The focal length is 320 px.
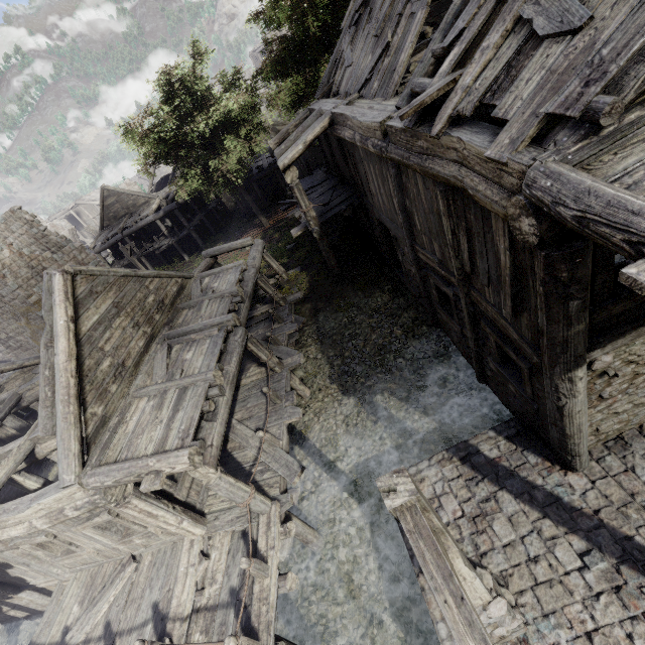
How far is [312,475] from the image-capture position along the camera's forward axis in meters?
10.1

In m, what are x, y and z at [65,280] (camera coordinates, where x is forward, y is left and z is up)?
(8.17, 6.52, 1.06)

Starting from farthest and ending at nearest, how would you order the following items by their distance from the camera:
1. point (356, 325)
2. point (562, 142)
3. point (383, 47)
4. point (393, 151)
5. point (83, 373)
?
point (356, 325) > point (383, 47) > point (83, 373) > point (393, 151) > point (562, 142)

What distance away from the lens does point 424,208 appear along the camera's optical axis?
682 centimetres

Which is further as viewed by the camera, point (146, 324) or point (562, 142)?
point (146, 324)

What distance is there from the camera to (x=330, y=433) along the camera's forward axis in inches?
422

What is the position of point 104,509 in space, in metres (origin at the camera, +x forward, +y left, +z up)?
(7.25, 4.90, -4.20)

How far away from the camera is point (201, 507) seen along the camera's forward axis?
850cm

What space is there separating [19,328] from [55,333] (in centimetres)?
2067

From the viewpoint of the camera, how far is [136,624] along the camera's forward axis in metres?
7.28

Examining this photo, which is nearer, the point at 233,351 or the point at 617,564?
the point at 617,564

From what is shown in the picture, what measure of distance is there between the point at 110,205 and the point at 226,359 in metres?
31.6

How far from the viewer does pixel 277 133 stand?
14.6 m

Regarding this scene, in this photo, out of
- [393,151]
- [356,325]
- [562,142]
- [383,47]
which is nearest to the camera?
[562,142]

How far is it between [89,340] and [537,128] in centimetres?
988

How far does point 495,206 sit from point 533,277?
42.8 inches

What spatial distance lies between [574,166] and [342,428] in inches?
360

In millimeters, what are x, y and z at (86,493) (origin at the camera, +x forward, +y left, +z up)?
(6754, 4949, -3577)

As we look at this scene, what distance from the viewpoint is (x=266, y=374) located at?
11.4 metres

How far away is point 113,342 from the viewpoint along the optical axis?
8.84 meters

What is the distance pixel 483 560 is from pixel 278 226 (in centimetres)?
2230

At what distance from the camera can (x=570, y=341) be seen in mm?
4285

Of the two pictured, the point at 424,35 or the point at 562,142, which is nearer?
the point at 562,142
